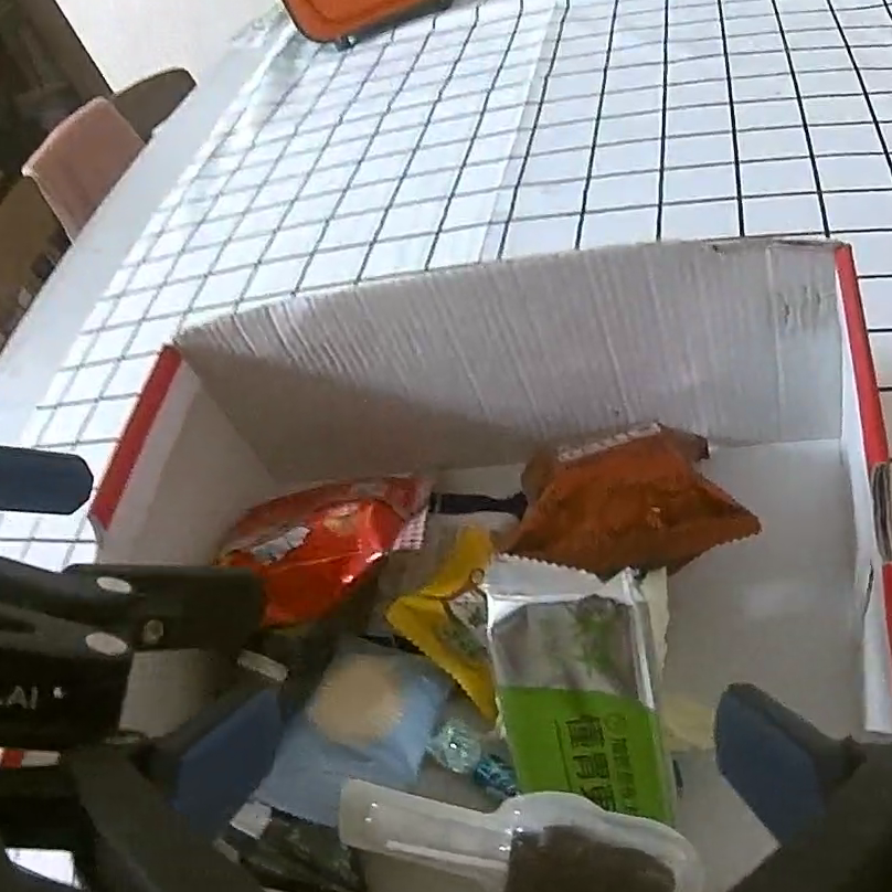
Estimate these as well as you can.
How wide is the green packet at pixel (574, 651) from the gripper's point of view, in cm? Measured across, the green packet at pixel (574, 651) comes to 4.9 cm.
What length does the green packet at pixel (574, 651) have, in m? Based on the photo, the length of the green packet at pixel (574, 651) is estimated at 0.073 m.
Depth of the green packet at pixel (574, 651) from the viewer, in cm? The z-distance from the camera to the green packet at pixel (574, 651) is 23.6 cm.
